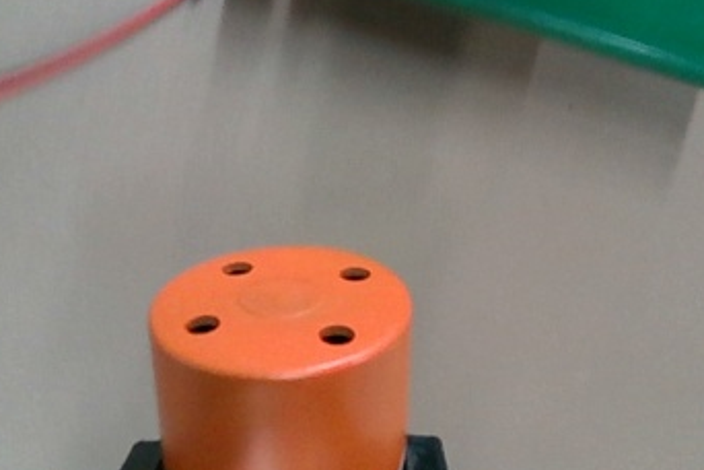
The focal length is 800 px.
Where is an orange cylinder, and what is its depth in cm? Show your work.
Position in the image: (283, 341)
Endpoints: (165, 456), (402, 456)
Size in pixels = 402 - 165 = 237 px
Actual size ~ 4.0 cm
Depth = focal length * actual size / size in pixels = 800 * 4.0 / 237 = 13.5 cm
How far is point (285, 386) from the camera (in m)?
0.117
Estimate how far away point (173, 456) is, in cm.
13.2
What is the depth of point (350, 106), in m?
0.294
